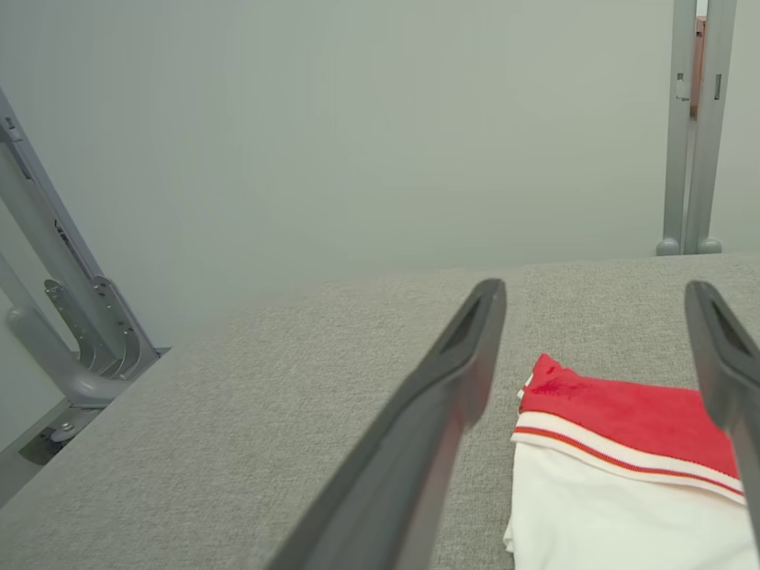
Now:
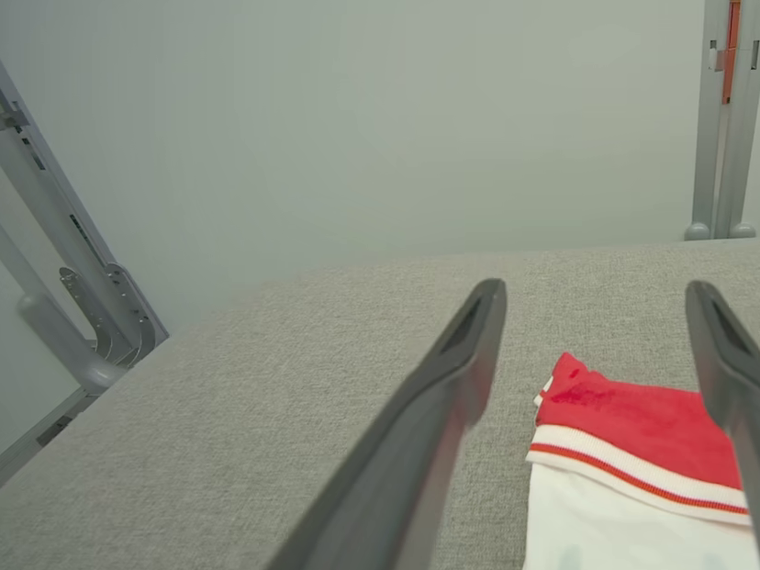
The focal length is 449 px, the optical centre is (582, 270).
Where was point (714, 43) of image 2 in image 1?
[681, 75]
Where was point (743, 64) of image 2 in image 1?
[708, 93]
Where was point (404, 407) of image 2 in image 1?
on the gripper
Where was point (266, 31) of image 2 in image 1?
[262, 56]
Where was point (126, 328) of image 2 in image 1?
[109, 339]
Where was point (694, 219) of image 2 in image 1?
[665, 235]
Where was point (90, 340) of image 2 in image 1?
[74, 352]
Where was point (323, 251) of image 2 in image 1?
[311, 263]
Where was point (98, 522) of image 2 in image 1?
[134, 505]
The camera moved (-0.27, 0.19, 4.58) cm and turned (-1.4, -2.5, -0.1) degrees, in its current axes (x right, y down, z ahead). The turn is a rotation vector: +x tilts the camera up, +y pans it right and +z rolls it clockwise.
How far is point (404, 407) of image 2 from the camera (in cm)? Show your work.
Match in image 1: it moves with the camera, so can't triangulate
Estimated depth ~ 6.9 cm
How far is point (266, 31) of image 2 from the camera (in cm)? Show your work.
Match in image 1: (262, 56)
Lens distortion: too large to triangulate
Estimated depth ~ 57.2 cm
